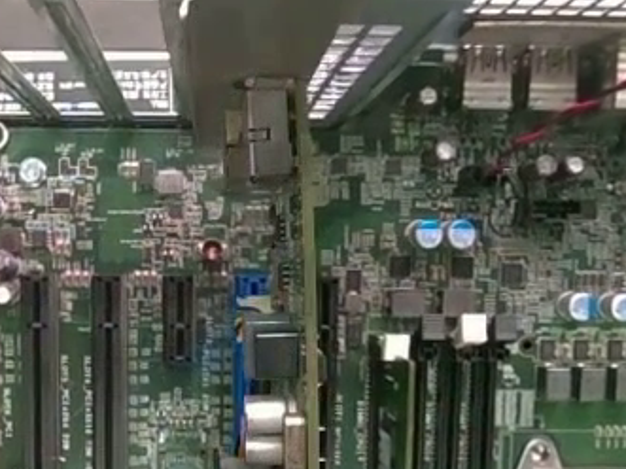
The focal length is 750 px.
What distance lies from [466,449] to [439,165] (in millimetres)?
84

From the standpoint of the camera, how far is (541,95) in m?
0.215

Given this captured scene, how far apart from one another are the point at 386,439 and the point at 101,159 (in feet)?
0.384

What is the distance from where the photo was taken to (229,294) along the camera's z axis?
8.52 inches

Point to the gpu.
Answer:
[303,426]

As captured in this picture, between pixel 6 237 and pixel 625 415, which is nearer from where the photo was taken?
pixel 6 237

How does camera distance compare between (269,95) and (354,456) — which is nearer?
(269,95)

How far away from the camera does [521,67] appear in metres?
0.220

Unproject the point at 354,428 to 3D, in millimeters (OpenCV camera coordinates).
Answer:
(12, 57, 219)

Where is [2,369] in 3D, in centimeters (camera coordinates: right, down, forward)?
(-9.0, 3.9, 20.5)

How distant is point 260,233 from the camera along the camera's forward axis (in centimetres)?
21.9

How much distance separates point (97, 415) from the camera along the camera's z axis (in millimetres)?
208

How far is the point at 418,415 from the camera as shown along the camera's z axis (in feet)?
0.724

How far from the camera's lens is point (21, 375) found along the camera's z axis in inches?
8.07

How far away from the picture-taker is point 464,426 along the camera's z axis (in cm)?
22.4

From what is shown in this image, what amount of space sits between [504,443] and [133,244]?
125 millimetres

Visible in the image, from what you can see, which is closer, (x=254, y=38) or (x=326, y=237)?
(x=254, y=38)

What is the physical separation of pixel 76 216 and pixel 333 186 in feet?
0.247
